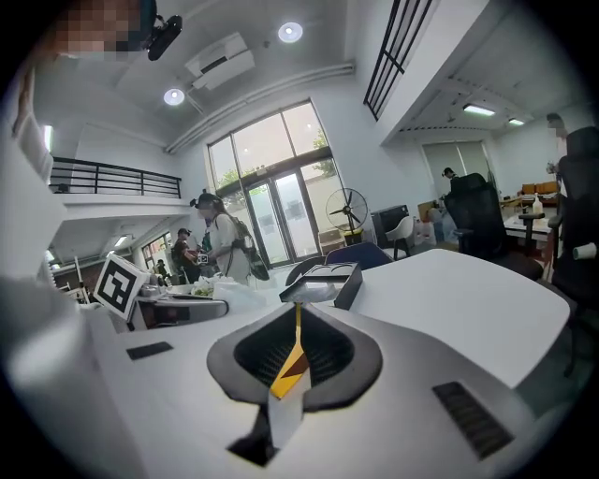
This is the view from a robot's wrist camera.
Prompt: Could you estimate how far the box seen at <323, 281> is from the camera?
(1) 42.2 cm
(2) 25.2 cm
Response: 1

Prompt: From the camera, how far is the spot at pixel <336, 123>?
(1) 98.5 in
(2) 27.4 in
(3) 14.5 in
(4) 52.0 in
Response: 1

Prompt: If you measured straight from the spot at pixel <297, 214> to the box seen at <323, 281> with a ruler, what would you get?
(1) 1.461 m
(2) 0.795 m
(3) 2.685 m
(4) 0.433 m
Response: 3

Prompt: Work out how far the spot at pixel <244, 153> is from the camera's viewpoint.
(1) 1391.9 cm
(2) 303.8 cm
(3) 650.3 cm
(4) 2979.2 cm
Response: 2

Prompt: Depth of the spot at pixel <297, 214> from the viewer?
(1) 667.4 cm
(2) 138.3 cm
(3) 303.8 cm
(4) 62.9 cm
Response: 3

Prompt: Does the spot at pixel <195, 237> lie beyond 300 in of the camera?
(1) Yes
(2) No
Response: 2

